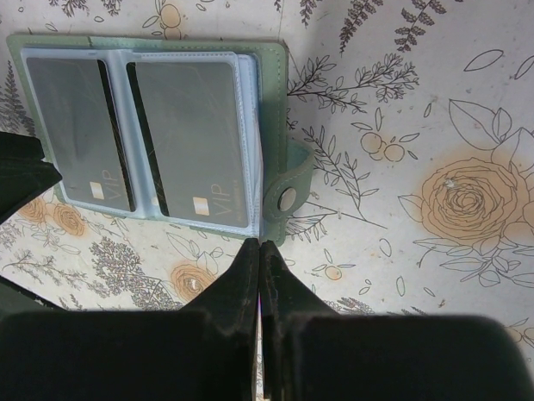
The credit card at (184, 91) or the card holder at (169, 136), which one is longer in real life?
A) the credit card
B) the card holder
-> B
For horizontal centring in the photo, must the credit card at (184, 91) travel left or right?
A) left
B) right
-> B
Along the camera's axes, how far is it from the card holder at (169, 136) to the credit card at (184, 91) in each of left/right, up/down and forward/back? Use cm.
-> 1.1 centimetres right / 1.8 centimetres up / 1.6 centimetres back.
